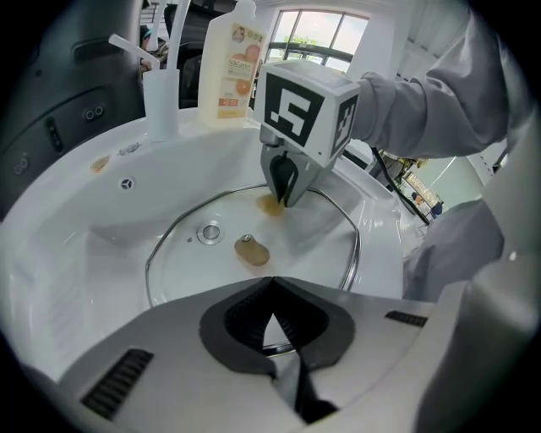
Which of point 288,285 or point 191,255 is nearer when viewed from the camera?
point 288,285

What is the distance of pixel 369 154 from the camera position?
541 millimetres

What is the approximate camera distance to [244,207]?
310mm

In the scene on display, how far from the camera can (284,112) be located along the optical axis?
0.281ft

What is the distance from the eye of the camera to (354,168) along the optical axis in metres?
0.237

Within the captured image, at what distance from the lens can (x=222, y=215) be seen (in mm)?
288

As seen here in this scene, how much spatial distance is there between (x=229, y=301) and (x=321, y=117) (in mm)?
128

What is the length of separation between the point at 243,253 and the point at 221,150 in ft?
0.703

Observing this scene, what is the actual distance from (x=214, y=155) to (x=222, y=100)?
0.109 meters

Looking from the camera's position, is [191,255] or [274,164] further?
[191,255]

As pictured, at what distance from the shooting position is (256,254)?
190mm

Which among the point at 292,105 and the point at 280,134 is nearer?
the point at 292,105

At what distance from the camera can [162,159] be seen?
0.162 meters

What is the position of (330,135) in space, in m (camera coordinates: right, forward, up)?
(0.042, 0.076, 0.056)

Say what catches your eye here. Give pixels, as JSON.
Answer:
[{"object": "white cup", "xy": [161, 103]}, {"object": "small round fitting", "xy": [126, 182]}, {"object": "white sink", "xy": [77, 254]}]

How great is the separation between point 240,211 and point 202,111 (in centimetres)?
23.8

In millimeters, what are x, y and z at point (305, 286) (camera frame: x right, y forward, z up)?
(26, 89, -55)

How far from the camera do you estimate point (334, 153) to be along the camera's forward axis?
0.099 meters
